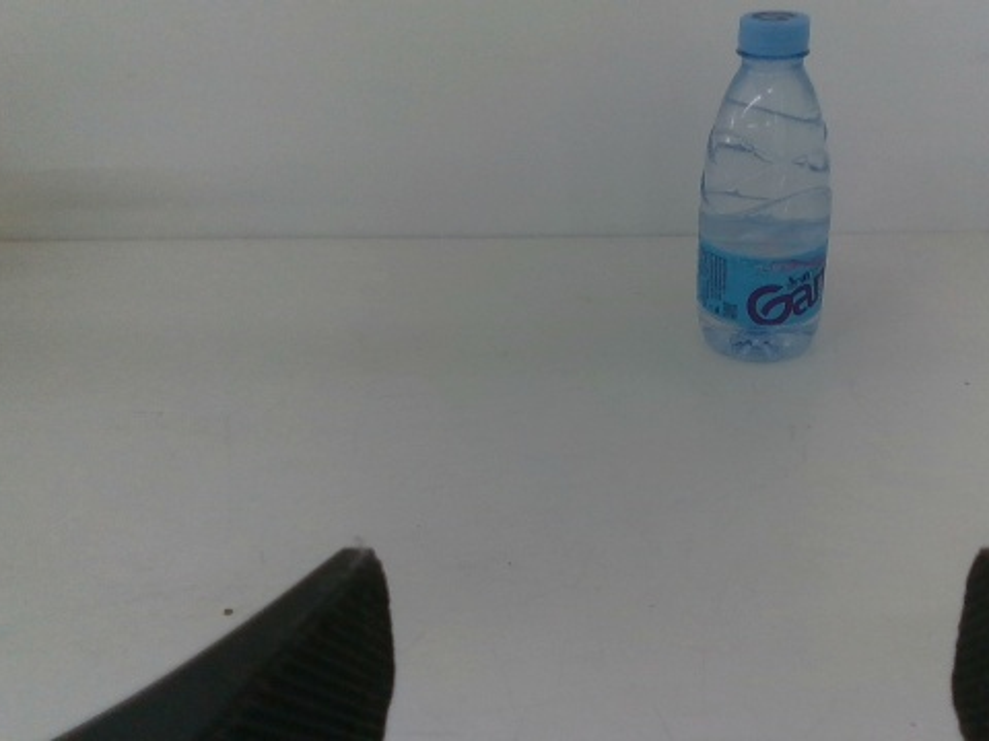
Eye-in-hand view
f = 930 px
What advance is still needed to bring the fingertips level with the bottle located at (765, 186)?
About 34.0 centimeters
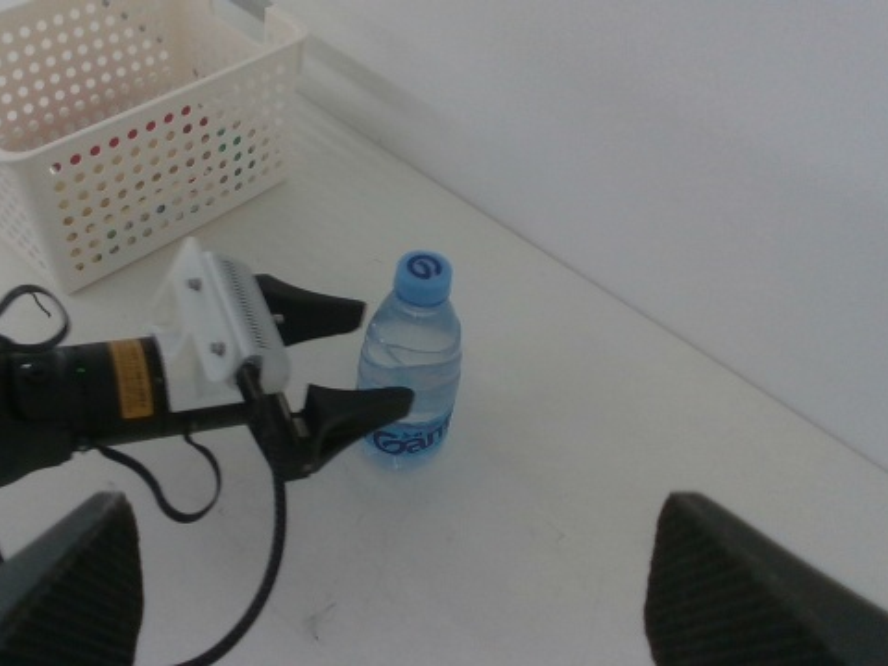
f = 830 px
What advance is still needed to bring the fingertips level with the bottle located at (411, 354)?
About 34.6 centimeters
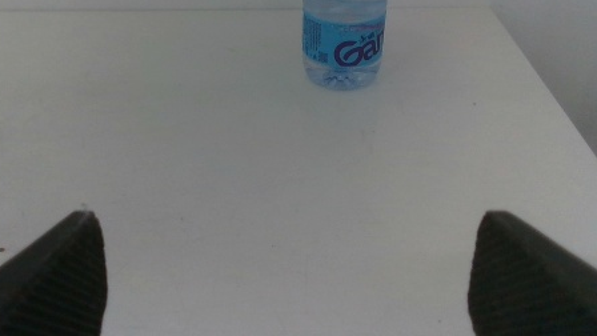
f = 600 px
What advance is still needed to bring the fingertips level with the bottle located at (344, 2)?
About 34.1 centimeters
